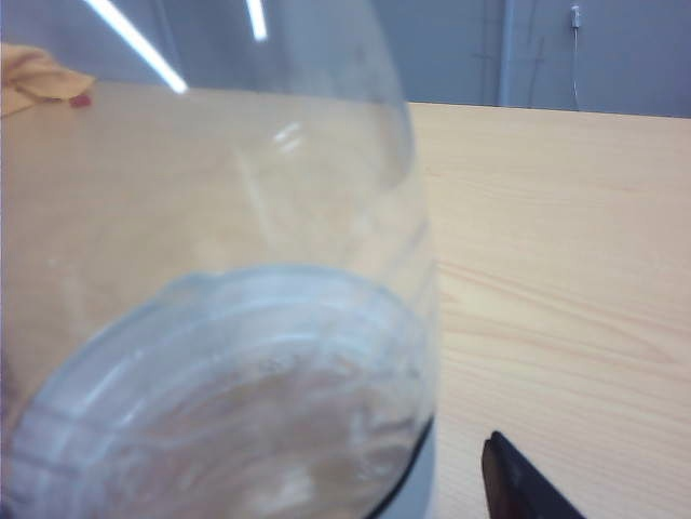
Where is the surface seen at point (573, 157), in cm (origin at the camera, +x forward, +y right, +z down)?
(44.9, 20.2, -9.1)

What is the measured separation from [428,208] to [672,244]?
0.167 m

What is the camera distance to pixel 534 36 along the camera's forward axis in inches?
61.92

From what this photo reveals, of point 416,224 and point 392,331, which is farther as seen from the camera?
point 416,224

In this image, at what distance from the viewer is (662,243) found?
321 millimetres

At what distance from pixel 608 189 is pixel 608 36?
4.463 feet

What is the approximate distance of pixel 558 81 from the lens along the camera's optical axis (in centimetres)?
160.7

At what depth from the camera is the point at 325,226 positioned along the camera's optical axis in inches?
14.13

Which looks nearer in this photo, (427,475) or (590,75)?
(427,475)

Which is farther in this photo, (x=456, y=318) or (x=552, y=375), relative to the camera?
(x=456, y=318)

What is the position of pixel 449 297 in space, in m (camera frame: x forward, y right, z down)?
(0.295, 0.059, 0.024)

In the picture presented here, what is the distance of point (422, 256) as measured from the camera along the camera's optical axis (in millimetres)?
335

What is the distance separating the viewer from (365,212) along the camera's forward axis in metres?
0.385

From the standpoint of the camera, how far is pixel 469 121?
0.562m

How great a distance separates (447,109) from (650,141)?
230 mm

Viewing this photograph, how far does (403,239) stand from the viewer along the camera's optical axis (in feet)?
1.162

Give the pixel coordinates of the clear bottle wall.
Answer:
(217, 304)

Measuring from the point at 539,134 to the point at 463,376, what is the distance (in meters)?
0.352
